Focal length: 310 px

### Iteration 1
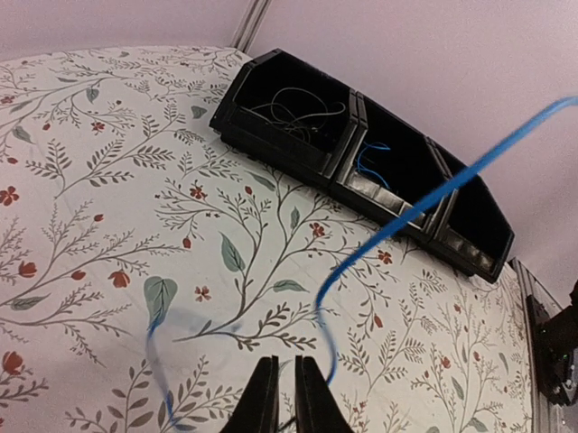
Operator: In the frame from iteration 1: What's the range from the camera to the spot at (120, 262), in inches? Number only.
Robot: 6.3

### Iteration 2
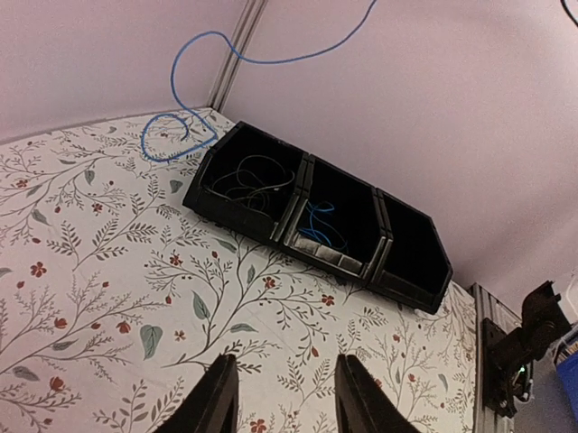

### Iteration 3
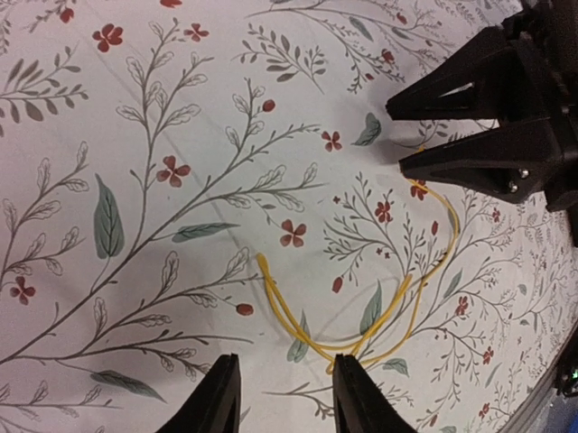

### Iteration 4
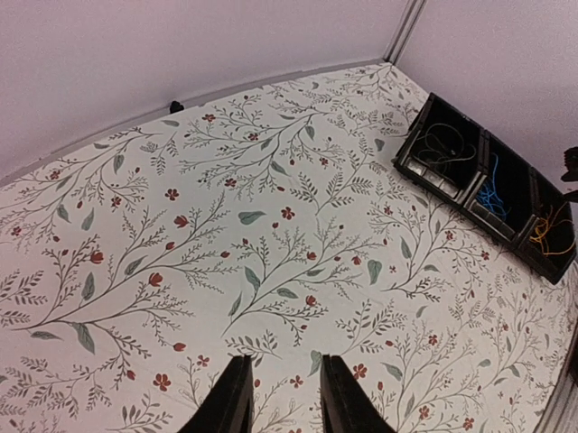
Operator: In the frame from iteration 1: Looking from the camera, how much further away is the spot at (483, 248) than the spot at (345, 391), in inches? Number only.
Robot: 6.6
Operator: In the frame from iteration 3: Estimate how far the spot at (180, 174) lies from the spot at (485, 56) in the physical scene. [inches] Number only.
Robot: 6.3
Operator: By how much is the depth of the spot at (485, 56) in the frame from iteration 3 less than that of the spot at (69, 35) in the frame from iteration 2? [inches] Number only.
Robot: 7.7
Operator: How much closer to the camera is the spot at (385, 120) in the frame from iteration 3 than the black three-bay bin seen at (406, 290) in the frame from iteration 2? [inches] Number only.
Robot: 7.6
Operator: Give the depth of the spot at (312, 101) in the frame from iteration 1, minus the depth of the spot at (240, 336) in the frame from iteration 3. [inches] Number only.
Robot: 10.3
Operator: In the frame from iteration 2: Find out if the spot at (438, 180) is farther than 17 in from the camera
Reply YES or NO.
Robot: YES.
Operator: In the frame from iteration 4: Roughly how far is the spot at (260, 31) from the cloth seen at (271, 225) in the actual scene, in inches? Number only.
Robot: 12.6
